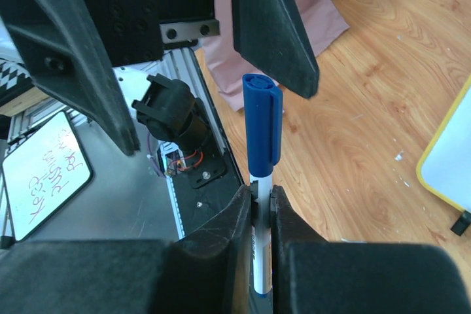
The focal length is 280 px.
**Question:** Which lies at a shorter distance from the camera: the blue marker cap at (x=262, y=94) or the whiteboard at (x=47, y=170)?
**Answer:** The blue marker cap sits closer.

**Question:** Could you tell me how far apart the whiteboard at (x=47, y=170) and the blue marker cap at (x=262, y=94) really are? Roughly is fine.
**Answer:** Best guess: 77 centimetres.

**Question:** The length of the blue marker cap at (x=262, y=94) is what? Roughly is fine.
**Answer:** Probably 4 centimetres.

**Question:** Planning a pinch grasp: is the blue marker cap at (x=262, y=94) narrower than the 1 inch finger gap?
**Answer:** Yes.

